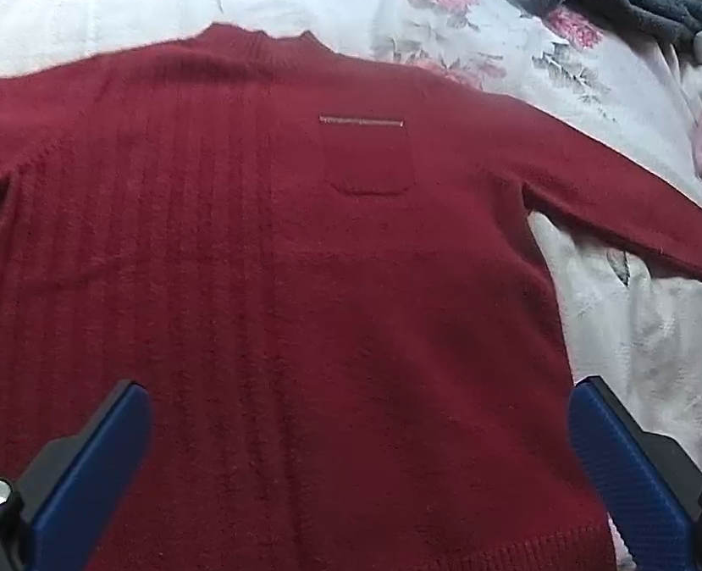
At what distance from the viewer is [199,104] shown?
0.438m

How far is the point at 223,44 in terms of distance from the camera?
48.8cm

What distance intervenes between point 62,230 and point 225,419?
18.2 cm

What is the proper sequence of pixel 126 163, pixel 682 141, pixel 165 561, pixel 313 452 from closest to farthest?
pixel 165 561 < pixel 313 452 < pixel 126 163 < pixel 682 141

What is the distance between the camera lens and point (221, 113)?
1.434ft

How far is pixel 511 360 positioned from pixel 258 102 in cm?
31.5

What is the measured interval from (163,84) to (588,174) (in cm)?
43.9

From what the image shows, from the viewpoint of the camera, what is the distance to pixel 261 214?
1.282ft

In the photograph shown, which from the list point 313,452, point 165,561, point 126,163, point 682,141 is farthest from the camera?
point 682,141

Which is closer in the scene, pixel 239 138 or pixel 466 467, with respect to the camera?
pixel 466 467

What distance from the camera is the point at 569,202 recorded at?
1.547ft

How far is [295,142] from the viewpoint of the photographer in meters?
0.436

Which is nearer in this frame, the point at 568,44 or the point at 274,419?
the point at 274,419

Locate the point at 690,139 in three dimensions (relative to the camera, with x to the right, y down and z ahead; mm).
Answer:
(505, -203, 631)

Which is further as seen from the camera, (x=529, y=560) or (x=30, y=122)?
(x=30, y=122)

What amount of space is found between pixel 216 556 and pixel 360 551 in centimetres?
8.6

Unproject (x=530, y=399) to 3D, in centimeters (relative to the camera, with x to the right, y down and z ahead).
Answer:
(13.4, 8.8, 36.9)

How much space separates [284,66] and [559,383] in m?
0.393

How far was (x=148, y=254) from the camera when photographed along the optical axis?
352 mm

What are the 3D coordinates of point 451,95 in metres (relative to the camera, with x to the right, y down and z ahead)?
(0.107, -0.199, 0.516)

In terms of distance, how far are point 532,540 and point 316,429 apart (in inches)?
6.68

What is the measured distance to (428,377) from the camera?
361 mm

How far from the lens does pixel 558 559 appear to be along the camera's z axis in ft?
1.000
